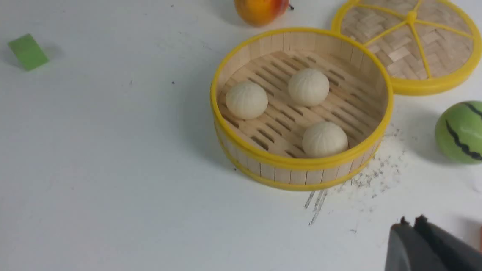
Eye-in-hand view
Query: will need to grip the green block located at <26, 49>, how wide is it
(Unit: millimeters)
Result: Approx. 37 mm
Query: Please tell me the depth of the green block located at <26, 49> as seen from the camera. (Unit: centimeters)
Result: Approx. 57.1 cm
